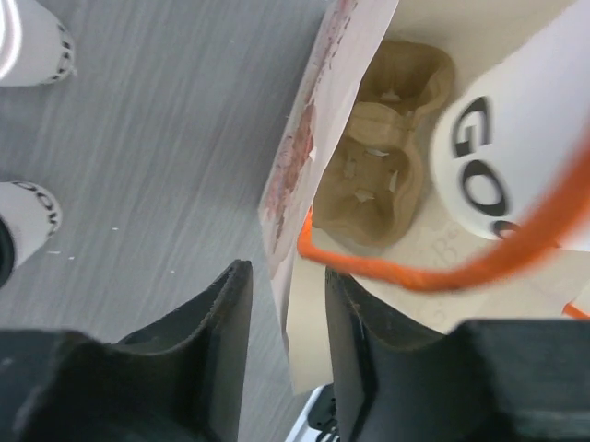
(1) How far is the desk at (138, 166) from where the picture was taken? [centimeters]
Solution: That's 35.6 cm.
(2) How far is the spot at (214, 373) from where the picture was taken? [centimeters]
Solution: That's 7.8 cm.
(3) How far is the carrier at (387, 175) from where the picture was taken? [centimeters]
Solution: That's 33.6 cm.
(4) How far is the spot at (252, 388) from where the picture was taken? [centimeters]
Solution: That's 44.4 cm.
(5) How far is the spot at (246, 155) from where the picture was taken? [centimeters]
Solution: That's 36.8 cm.
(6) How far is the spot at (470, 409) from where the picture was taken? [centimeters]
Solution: That's 3.6 cm.
